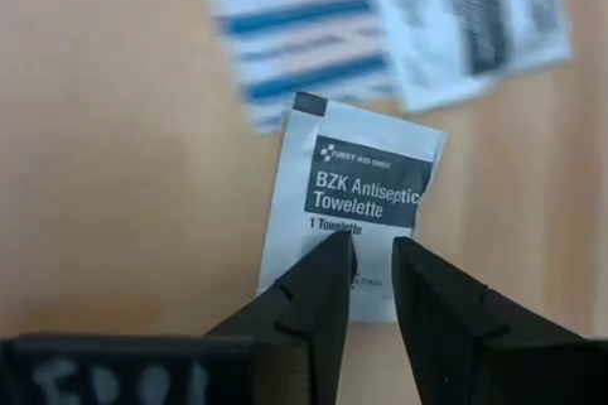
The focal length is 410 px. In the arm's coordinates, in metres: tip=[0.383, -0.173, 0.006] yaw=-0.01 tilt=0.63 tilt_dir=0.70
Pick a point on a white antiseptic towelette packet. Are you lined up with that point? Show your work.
White antiseptic towelette packet: pixel (360, 184)
Going straight down, the gripper lands at: (363, 252)
Error right in the image ≈ -0.004 m
Error up in the image ≈ 0.018 m
Image right, in the arm's axes = (cos(yaw), sin(yaw)) = (cos(-0.01), sin(-0.01)) = (1.000, -0.010)
Image up, in the arm's axes = (-sin(yaw), cos(yaw)) = (0.010, 1.000)
Move = error right × image right + error up × image up = -0.004 × (1.000, -0.010) + 0.018 × (0.010, 1.000) = (-0.004, 0.018) m
Goal = tip + move = (0.383, -0.173) + (-0.004, 0.018) = (0.379, -0.155) m
Distance to move = √((-0.004)² + 0.018²) = 0.018 m
Lined up (within 0.02 m)? 0.018 < 0.02, so yes
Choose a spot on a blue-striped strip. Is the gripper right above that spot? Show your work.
Blue-striped strip: pixel (297, 27)
Going straight down, the gripper lands at: (363, 252)
Error right in the image ≈ -0.023 m
Error up in the image ≈ 0.054 m
Image right, in the arm's axes = (cos(yaw), sin(yaw)) = (cos(-0.01), sin(-0.01)) = (1.000, -0.010)
Image up, in the arm's axes = (-sin(yaw), cos(yaw)) = (0.010, 1.000)
Move = error right × image right + error up × image up = -0.023 × (1.000, -0.010) + 0.054 × (0.010, 1.000) = (-0.022, 0.054) m
Goal = tip + move = (0.383, -0.173) + (-0.022, 0.054) = (0.361, -0.119) m
Distance to move = √((-0.022)² + 0.054²) = 0.058 m
Lined up (within 0.02 m)? 0.058 ≥ 0.02, so no
